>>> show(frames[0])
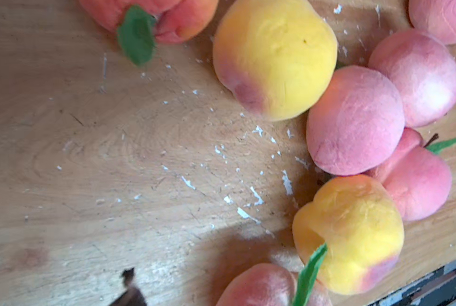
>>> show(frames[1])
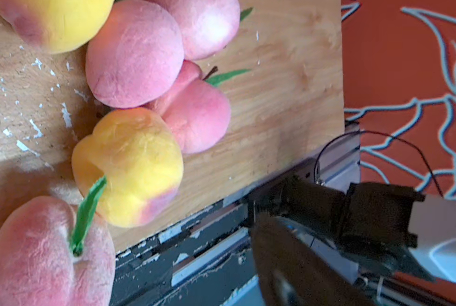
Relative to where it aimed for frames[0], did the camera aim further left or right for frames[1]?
Right
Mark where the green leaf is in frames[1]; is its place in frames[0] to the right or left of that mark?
Right
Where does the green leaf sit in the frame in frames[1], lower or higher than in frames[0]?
Higher
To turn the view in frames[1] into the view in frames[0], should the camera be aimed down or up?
Up
